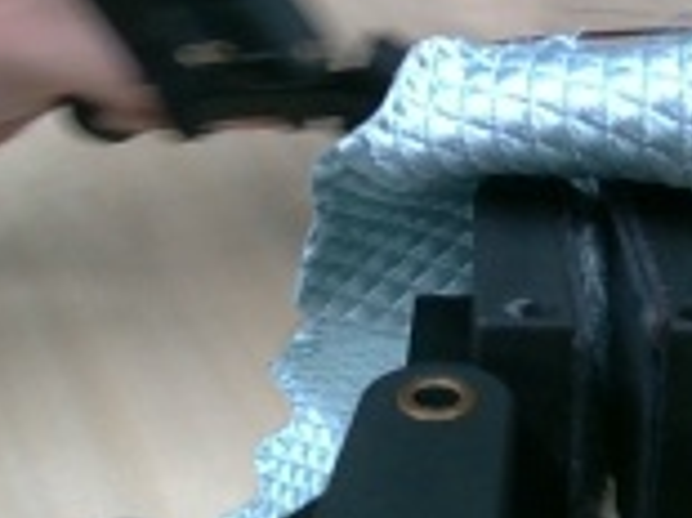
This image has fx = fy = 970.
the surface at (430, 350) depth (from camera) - 4 inches.
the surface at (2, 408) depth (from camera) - 12 inches.
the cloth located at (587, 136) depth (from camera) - 3 inches.
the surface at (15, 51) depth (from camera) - 9 inches.
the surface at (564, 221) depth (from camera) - 3 inches.
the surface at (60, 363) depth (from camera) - 12 inches.
